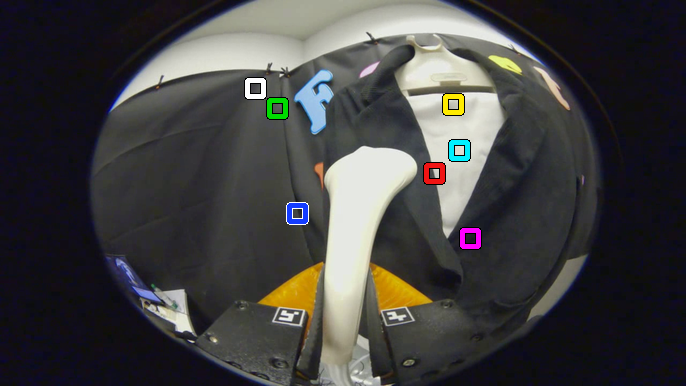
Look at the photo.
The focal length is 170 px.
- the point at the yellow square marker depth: 13.7cm.
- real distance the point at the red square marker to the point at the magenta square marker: 9.5cm.
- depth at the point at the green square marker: 70.8cm.
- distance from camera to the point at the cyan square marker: 15.2cm.
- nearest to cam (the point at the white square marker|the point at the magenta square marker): The point at the magenta square marker.
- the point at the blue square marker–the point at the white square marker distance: 77.7cm.
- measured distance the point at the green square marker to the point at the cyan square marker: 85.3cm.
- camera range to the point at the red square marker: 17.5cm.
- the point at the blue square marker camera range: 78.8cm.
